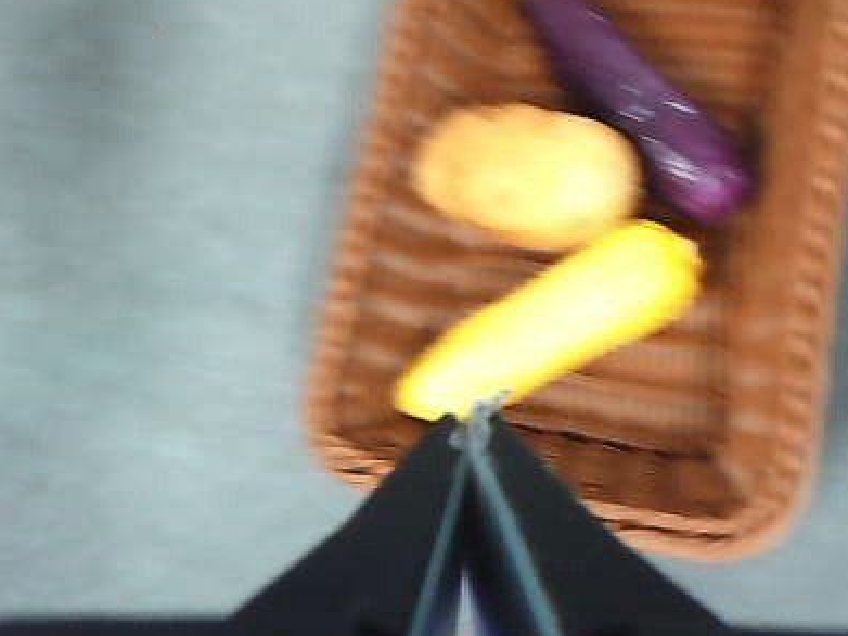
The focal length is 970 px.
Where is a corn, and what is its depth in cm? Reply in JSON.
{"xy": [630, 281], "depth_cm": 37.7}
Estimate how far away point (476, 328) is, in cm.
39.1
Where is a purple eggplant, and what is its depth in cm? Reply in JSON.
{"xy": [697, 172], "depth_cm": 38.6}
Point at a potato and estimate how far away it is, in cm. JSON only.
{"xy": [543, 181], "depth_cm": 37.8}
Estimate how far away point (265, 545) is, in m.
0.443
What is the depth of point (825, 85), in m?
0.374
